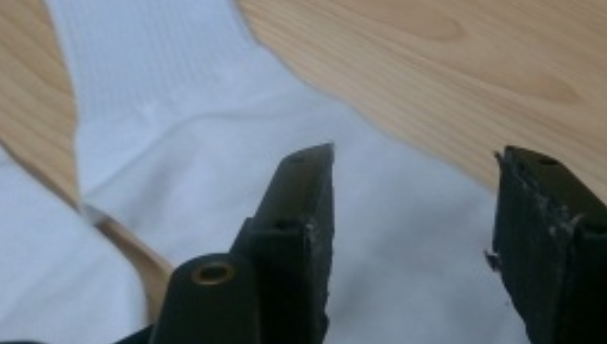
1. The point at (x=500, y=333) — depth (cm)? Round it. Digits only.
16
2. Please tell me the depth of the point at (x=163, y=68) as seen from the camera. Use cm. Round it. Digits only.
21
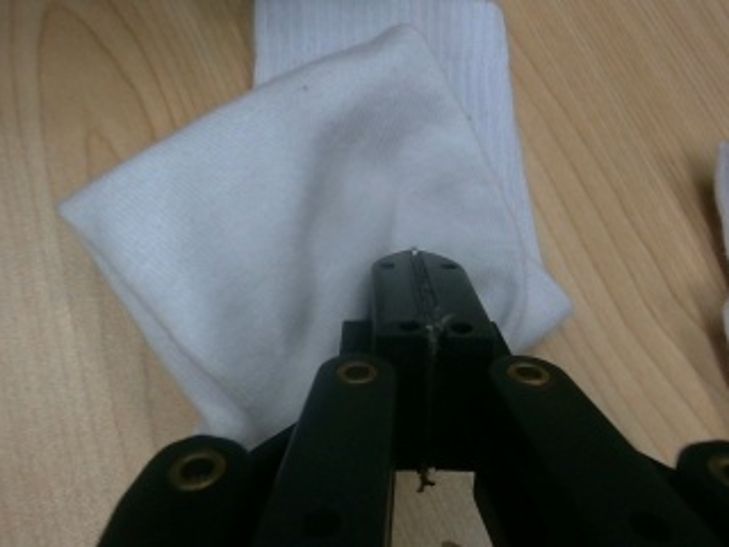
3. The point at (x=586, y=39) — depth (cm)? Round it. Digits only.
16
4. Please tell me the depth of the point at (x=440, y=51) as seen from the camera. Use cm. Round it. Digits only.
14
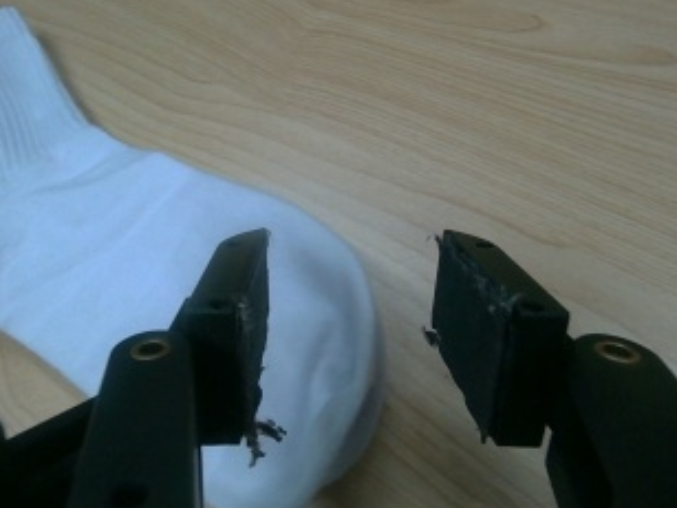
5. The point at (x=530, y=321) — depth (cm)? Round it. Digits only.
7
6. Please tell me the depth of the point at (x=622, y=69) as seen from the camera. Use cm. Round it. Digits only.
19
